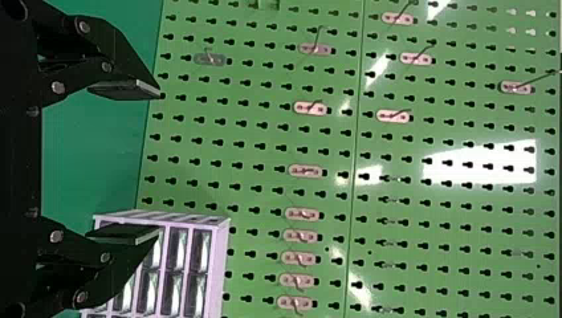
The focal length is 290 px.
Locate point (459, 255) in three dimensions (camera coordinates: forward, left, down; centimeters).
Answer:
(65.7, -41.4, 21.8)

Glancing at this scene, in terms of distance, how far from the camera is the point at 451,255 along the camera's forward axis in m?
0.657

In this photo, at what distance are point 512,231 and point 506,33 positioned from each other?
484 millimetres

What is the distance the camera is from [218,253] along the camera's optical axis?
547 mm

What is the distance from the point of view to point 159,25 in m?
0.690

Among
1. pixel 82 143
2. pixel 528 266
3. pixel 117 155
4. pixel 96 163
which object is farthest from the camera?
pixel 528 266

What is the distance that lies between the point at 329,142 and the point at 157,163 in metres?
0.405

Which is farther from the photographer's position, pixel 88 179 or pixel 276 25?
pixel 276 25

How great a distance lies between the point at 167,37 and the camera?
0.708m

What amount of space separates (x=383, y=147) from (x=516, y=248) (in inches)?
15.22

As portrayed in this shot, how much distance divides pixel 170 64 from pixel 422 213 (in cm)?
69.4

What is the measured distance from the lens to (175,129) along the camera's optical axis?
67.0 centimetres

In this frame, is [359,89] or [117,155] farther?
[359,89]

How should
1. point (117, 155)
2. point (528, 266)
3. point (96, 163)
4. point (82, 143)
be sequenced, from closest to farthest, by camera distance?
point (82, 143), point (96, 163), point (117, 155), point (528, 266)

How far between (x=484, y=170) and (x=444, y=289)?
29.9cm

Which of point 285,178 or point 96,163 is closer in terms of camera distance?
point 96,163

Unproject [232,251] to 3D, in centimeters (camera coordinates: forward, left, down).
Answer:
(67.1, 11.2, 21.2)

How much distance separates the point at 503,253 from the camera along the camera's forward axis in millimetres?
683

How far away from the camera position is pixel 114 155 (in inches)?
21.93

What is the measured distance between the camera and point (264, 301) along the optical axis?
2.153 ft

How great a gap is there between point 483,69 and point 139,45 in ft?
2.649

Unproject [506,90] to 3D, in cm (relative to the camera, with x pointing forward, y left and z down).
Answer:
(68.9, -55.1, -17.1)

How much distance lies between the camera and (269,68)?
2.345ft
